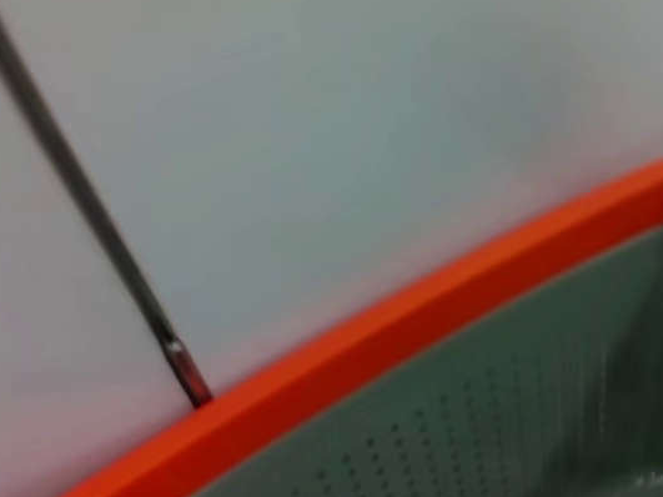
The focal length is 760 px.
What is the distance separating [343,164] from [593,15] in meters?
0.08

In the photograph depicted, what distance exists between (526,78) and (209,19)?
97 mm

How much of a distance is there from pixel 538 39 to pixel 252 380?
0.13 metres

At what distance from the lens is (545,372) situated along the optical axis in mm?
282

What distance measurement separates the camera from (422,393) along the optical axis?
0.834 feet

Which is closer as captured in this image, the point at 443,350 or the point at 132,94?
the point at 132,94

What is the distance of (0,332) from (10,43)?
6.9 centimetres

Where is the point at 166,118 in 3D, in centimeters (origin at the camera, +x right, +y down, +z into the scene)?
(-3.7, -2.9, 17.0)

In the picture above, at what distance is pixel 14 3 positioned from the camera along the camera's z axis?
14.4 centimetres

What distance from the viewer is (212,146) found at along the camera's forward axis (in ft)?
0.59

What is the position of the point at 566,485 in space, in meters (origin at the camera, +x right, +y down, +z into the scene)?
(0.108, 0.109, 0.351)

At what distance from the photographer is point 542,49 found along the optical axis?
213 mm

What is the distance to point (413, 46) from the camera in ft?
0.63

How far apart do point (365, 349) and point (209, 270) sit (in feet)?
0.18

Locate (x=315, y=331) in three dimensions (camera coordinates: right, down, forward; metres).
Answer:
(-0.005, 0.025, 0.229)

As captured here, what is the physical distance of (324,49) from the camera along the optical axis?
179 millimetres

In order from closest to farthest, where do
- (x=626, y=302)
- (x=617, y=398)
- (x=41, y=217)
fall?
(x=41, y=217) < (x=626, y=302) < (x=617, y=398)

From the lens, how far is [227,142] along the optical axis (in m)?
0.18

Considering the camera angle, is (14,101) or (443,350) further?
(443,350)

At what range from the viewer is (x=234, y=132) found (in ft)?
0.59

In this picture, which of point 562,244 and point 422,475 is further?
point 422,475

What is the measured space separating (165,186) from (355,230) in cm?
6.0

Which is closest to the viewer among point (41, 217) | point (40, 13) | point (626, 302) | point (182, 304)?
point (40, 13)
